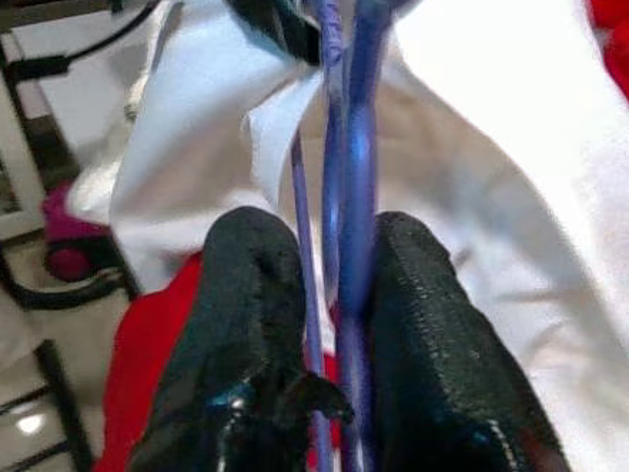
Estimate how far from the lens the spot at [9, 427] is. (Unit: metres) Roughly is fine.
1.04 metres
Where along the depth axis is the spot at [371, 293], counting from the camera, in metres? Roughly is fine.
0.08 metres
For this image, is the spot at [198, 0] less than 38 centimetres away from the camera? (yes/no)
yes
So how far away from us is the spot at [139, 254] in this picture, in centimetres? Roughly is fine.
30 centimetres
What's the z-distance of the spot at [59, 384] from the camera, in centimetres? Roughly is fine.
103 centimetres
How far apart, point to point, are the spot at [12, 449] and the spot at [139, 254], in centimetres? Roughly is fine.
91 centimetres
